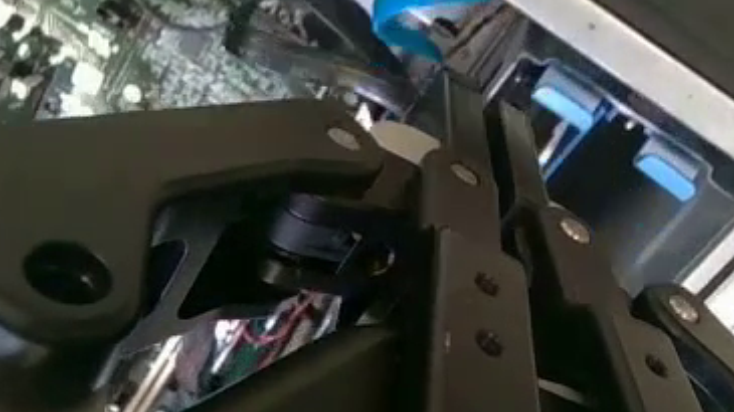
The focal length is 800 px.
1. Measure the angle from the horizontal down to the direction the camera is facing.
59 degrees
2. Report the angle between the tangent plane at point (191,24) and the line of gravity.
86 degrees
